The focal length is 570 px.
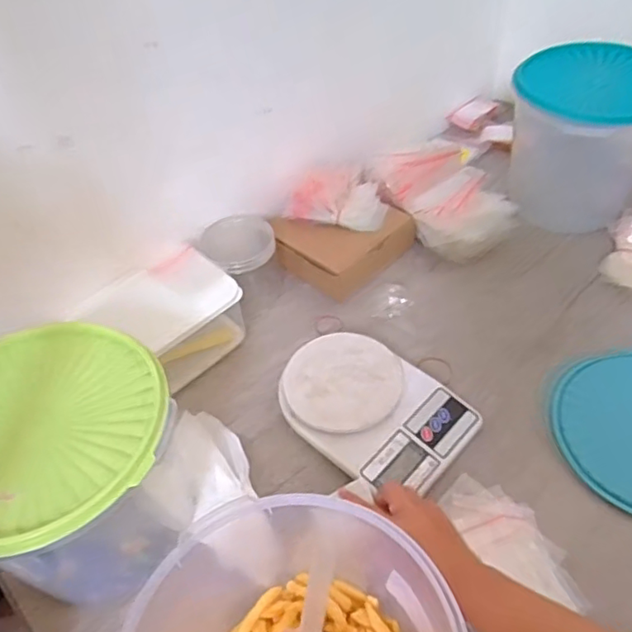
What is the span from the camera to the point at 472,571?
441 mm

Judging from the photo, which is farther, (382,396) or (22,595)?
(382,396)

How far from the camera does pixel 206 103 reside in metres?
0.794

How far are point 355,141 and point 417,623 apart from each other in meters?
0.722

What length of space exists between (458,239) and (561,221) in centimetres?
23.7

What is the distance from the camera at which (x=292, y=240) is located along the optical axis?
77.4 centimetres

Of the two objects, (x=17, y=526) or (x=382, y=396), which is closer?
(x=17, y=526)

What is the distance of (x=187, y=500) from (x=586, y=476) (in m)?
0.412

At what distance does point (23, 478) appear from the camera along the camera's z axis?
0.442m

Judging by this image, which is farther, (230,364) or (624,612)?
(230,364)

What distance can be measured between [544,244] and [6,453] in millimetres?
689

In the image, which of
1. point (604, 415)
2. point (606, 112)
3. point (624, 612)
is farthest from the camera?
point (606, 112)

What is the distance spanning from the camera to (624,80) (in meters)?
0.764

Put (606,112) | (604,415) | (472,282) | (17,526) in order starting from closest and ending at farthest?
(17,526) → (604,415) → (606,112) → (472,282)

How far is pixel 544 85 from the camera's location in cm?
75.9

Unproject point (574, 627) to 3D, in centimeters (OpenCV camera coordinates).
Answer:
(18.0, 21.7, 39.5)

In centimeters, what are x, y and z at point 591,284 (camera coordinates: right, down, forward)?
(36.7, -4.2, 76.0)

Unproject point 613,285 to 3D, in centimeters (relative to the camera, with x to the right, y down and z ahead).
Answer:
(39.1, -4.0, 74.9)

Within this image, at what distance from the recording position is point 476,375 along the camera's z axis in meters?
0.676

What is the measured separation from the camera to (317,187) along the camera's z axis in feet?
2.596

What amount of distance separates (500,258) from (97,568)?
2.030 ft

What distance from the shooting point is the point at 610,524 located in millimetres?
548

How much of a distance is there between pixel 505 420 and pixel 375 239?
0.987ft
